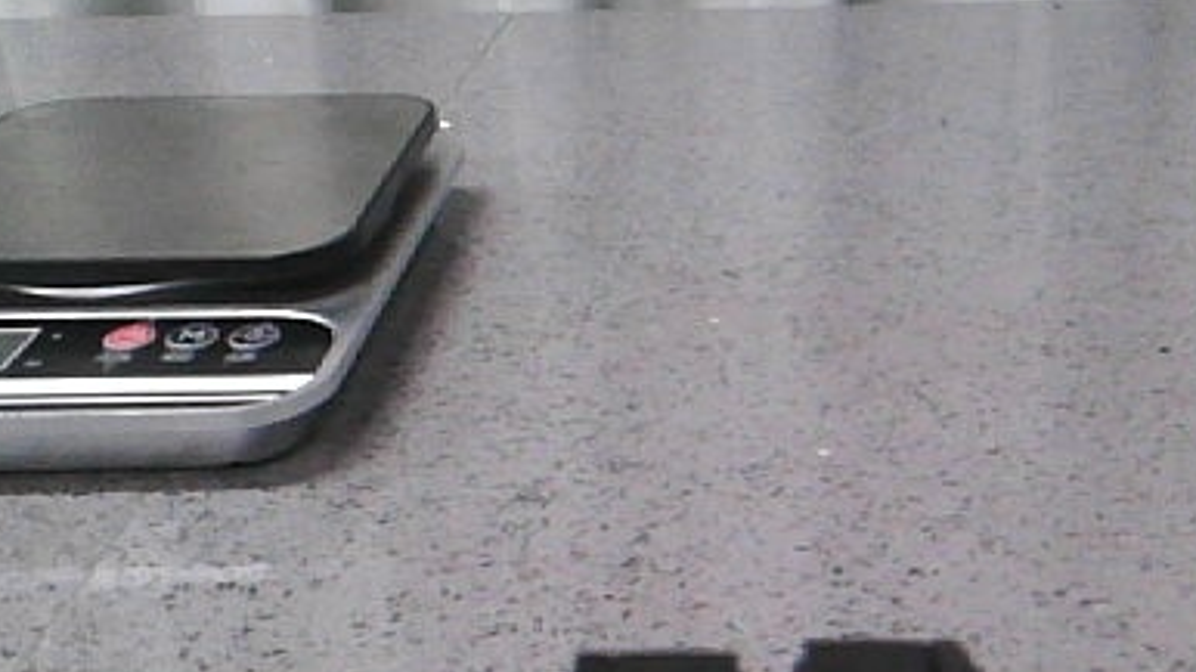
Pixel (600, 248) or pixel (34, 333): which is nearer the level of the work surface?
Pixel (600, 248)
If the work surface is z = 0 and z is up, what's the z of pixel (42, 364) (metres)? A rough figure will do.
0.02 m
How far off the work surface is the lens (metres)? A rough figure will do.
0.17 m
